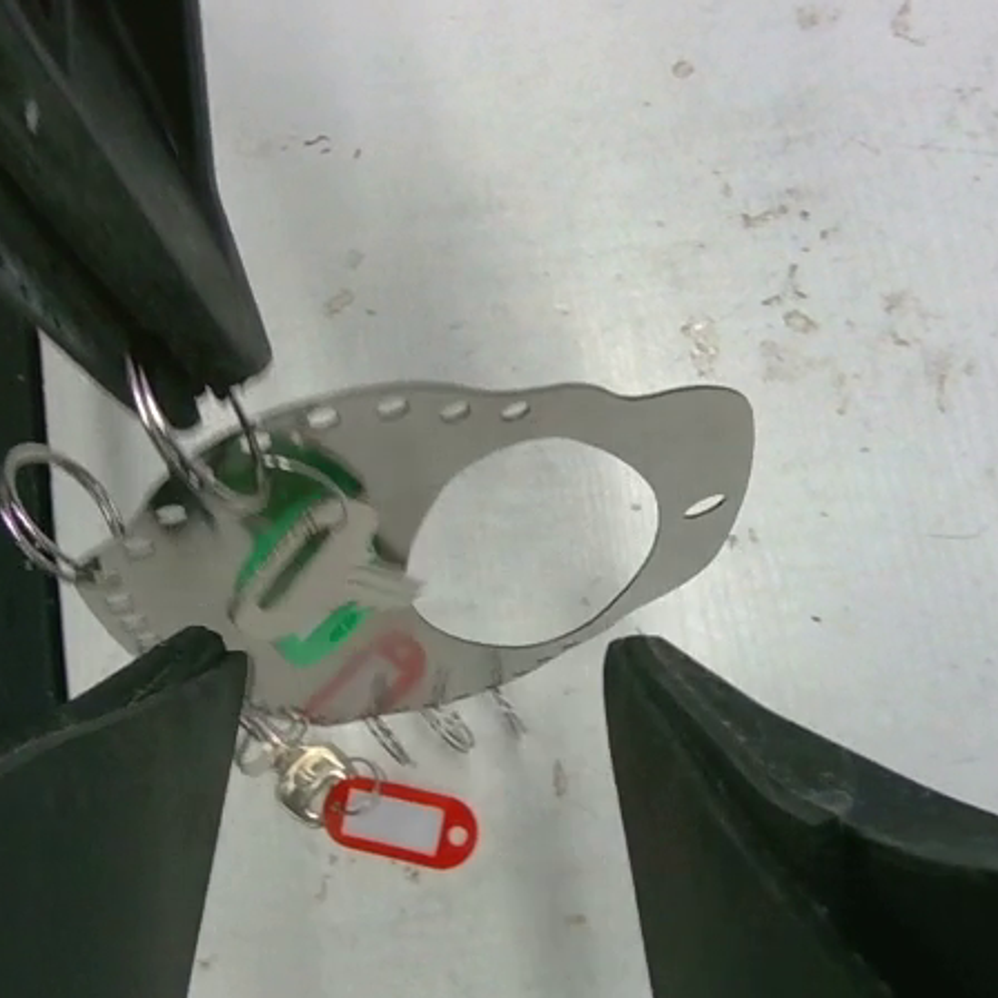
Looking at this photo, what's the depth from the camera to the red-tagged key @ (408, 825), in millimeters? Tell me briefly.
Close to 302 millimeters.
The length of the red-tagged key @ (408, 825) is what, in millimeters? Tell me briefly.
48 millimeters or so.
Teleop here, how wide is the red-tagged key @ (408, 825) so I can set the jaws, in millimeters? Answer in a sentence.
That'd be about 22 millimeters.
